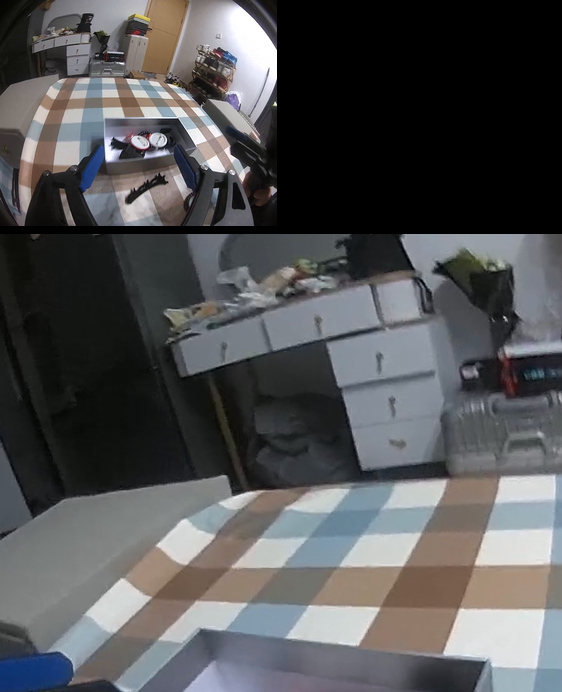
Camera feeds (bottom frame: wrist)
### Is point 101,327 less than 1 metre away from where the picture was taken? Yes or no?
No

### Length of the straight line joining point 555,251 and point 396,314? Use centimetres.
Around 72.6 centimetres

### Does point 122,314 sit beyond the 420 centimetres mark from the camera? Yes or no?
No

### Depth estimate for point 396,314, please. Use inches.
Around 63.8 inches

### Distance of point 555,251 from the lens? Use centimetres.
Around 168.1 centimetres

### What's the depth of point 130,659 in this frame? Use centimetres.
Around 42.1 centimetres

